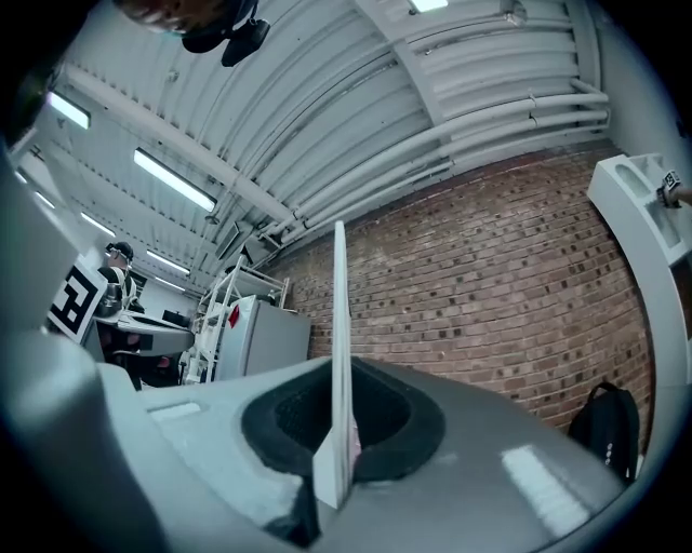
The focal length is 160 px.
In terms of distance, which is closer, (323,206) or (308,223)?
(323,206)

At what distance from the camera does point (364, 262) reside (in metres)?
1.376

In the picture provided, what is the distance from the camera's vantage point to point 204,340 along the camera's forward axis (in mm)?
1539

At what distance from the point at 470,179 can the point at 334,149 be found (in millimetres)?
1269

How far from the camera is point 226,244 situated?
2.359m

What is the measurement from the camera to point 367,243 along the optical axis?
1.453 metres

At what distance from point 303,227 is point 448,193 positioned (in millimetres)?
1494

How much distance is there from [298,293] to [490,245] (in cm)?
176.7

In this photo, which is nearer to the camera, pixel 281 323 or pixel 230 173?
pixel 281 323

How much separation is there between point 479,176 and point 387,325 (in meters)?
1.391

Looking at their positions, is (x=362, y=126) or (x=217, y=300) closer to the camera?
(x=362, y=126)

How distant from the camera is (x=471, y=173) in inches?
40.65

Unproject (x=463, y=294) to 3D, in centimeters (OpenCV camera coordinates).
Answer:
(66.9, 9.4, 81.3)

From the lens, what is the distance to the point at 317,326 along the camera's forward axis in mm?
1415

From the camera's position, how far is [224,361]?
38.96 inches

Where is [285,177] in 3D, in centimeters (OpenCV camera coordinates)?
(-69.0, -116.4, 166.9)

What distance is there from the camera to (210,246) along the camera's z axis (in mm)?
2907
